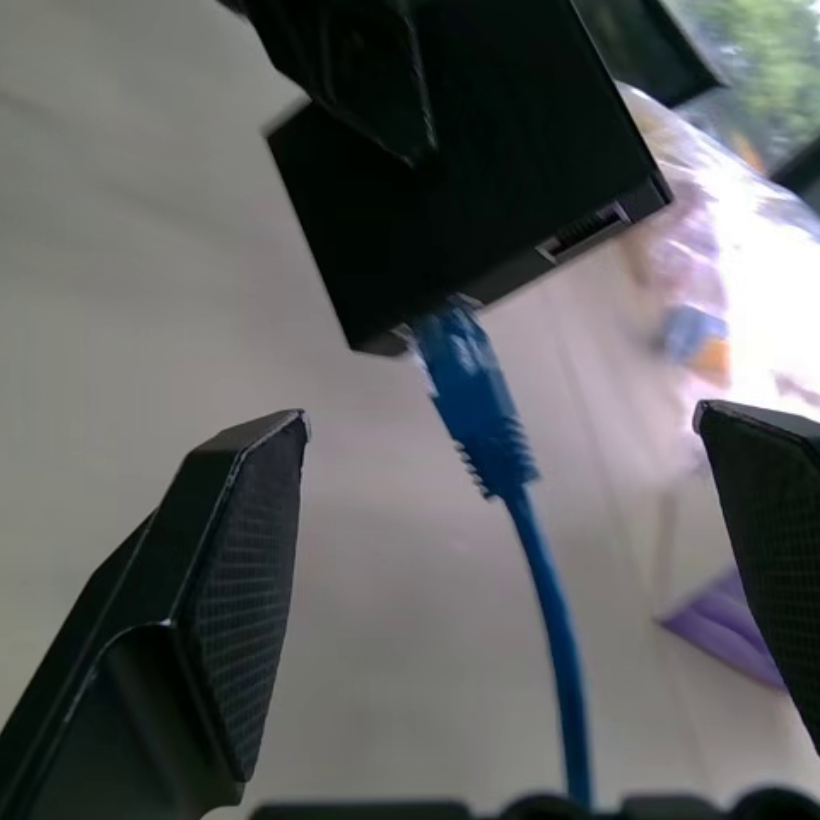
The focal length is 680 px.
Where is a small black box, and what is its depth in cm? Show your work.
Pixel: (542, 169)
Edges: (304, 231), (605, 69)
Apparent size = sqrt((605 - 304)^2 + (231 - 69)^2) = 342 px
Real size ≈ 6.6 cm
Distance = focal length * real size / apparent size = 680 * 6.6 / 342 = 13.1 cm
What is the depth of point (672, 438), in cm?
40.4
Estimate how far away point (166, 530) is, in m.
0.067
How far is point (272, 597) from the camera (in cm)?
8.1
